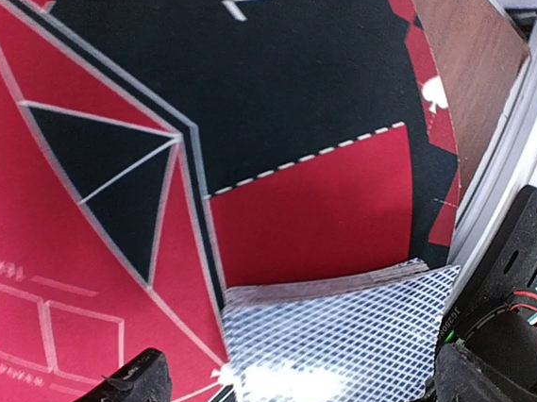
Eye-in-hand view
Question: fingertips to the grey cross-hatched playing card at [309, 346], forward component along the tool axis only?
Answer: 0.5 in

